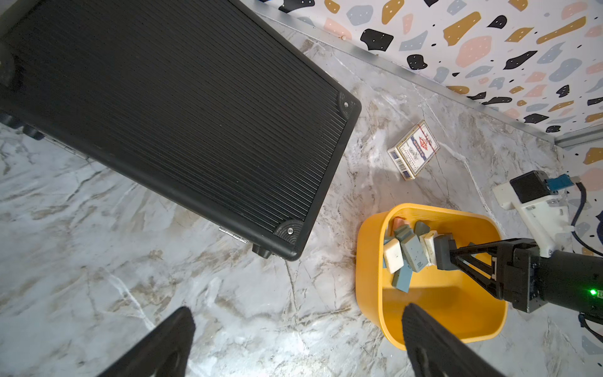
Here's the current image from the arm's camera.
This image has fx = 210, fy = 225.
Which lies at the greater depth: the point at <428, 67> or the point at <160, 293>?

The point at <428, 67>.

Which lies at the greater depth: the point at <449, 48> or the point at <60, 182>?

The point at <449, 48>.

Which lies at the greater depth: the point at <272, 214> or the point at <272, 257>?

The point at <272, 257>.

distance camera the point at <127, 174>

Approx. 18.0 centimeters.

how far away is the point at <428, 67> from the point at <160, 293>

Approx. 55.0 centimeters.

